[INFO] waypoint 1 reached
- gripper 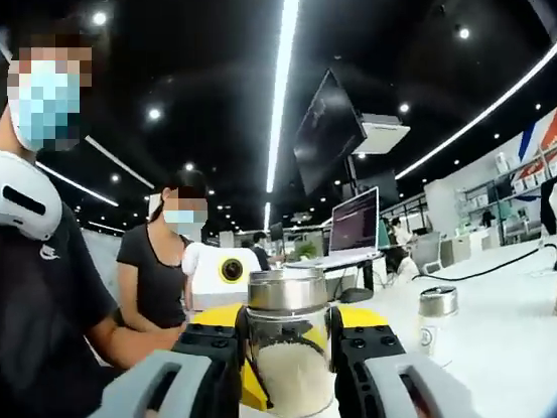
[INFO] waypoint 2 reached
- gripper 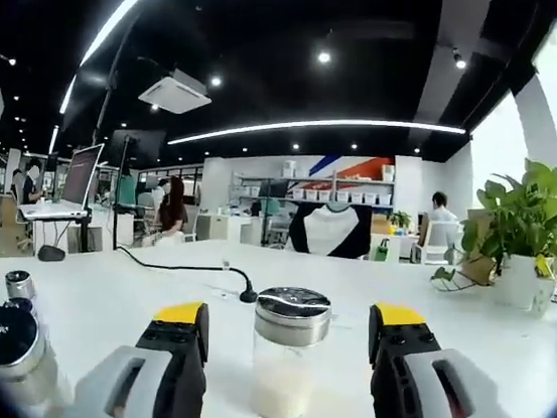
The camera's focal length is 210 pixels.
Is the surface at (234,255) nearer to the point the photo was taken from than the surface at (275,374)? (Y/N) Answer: N.
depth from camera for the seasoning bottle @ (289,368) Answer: 0.4 feet.
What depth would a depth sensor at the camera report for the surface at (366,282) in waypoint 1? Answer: 2.7 feet.
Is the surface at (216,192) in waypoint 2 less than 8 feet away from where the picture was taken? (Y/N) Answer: N.
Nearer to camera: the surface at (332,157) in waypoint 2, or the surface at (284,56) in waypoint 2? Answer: The surface at (284,56) in waypoint 2.
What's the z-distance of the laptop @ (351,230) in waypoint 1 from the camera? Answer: 2.8 feet.
